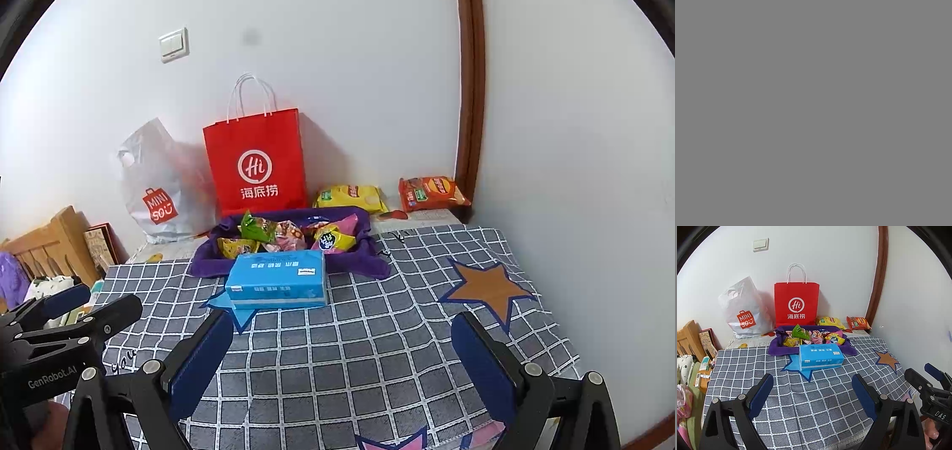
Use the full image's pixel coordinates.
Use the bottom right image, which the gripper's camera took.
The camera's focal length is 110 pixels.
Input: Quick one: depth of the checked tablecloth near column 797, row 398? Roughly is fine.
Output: Approximately 28 centimeters.
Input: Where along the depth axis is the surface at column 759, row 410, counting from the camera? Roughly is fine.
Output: Approximately 7 centimeters.
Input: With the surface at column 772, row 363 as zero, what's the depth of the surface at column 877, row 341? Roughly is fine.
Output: Approximately 20 centimeters.
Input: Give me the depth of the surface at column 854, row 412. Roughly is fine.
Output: Approximately 25 centimeters.
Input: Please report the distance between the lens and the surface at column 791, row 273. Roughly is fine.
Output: Approximately 48 centimeters.
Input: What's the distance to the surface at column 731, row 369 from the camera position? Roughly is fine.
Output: Approximately 32 centimeters.
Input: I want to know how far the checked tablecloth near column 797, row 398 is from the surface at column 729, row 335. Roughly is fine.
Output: Approximately 71 centimeters.
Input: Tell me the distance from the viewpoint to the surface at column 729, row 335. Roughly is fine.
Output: Approximately 61 centimeters.
